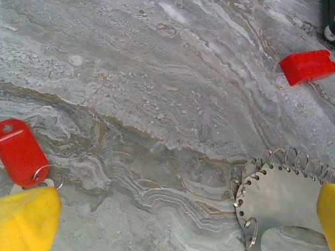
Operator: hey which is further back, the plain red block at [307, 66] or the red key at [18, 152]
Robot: The plain red block.
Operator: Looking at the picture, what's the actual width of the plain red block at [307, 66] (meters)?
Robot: 0.034 m.
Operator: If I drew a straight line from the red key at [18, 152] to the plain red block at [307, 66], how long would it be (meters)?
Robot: 0.283 m.
